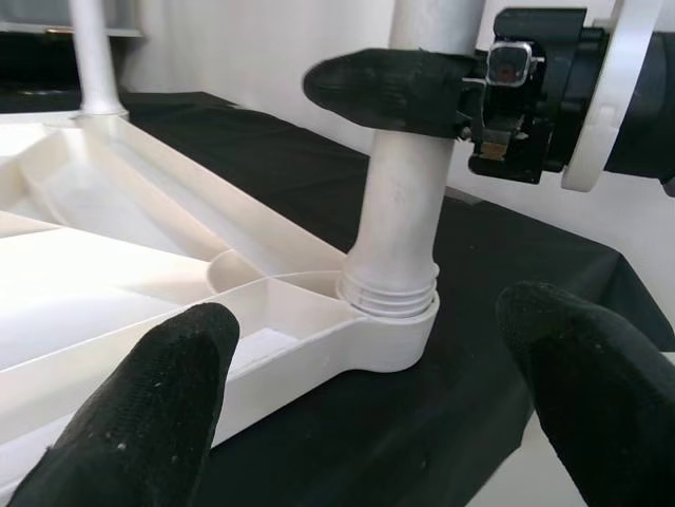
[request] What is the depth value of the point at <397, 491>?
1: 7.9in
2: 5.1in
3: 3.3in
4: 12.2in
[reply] 1: 7.9in
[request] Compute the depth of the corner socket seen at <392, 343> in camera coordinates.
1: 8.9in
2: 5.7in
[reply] 1: 8.9in
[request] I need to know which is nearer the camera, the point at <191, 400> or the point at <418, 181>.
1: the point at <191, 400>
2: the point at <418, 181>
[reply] 1: the point at <191, 400>
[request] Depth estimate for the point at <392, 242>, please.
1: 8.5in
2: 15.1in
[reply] 1: 8.5in
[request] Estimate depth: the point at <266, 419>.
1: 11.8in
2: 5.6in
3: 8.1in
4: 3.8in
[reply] 3: 8.1in
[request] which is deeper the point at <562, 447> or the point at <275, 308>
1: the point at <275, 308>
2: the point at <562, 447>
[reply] 1: the point at <275, 308>
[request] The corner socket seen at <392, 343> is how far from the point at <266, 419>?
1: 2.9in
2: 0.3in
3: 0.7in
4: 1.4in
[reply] 1: 2.9in
